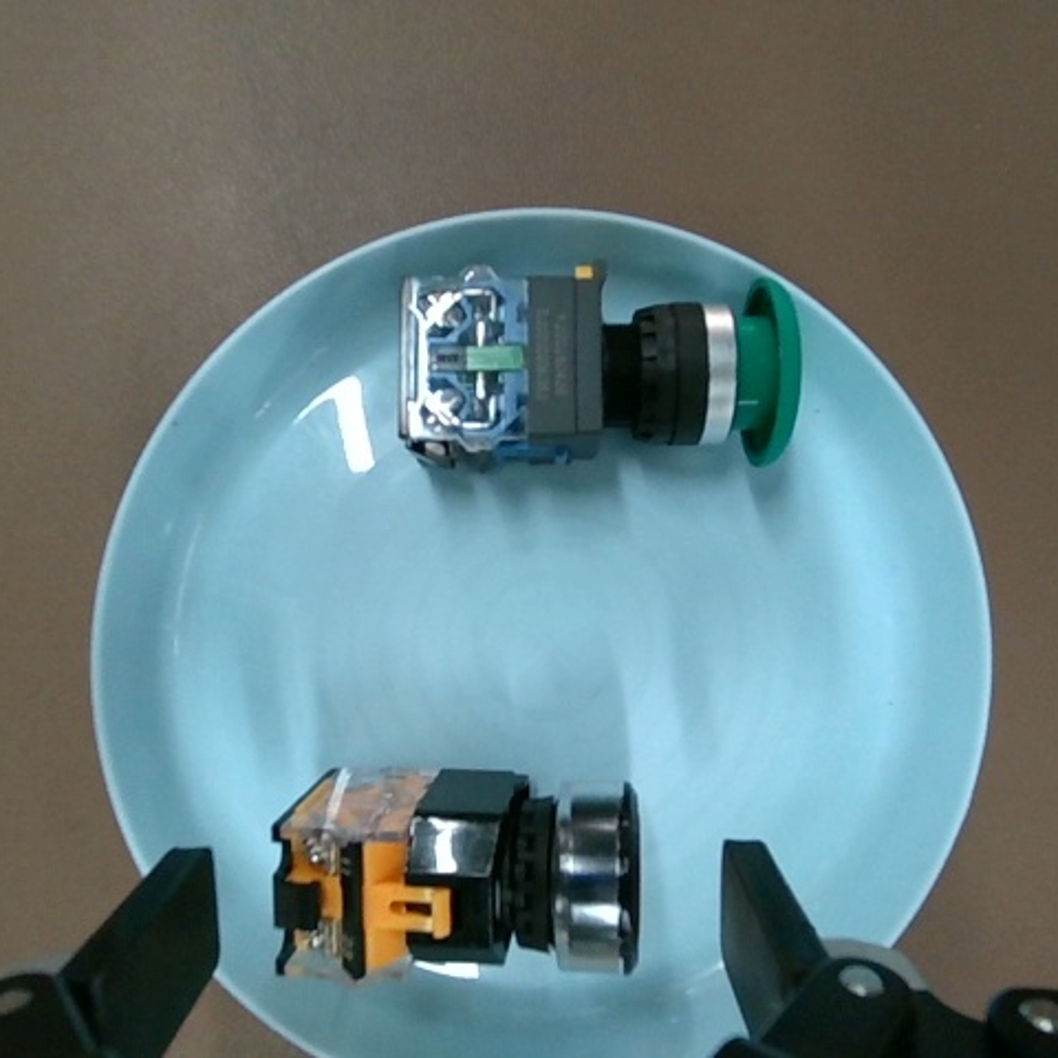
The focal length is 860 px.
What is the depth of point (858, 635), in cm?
19.2
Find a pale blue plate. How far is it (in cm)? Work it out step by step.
Location: (757, 644)
Opposite edges: (93, 633), (988, 633)
Apparent size = 988 - 93 = 895 px
Physical size ≈ 18.4 cm
Distance from the camera = focal length × physical size / apparent size = 860 × 18.4 / 895 = 17.7 cm
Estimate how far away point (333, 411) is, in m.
0.19
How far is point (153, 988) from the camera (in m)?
0.12
